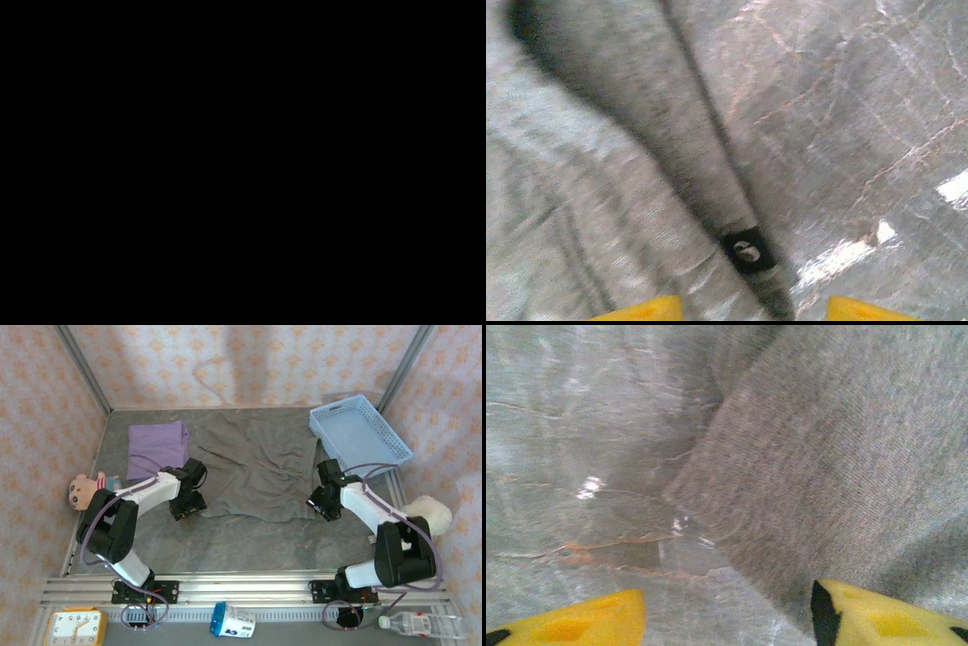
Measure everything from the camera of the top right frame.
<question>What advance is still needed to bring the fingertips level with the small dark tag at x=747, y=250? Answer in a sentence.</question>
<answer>The approach depth from the fingertips to the small dark tag at x=747, y=250 is about 2.9 cm.</answer>
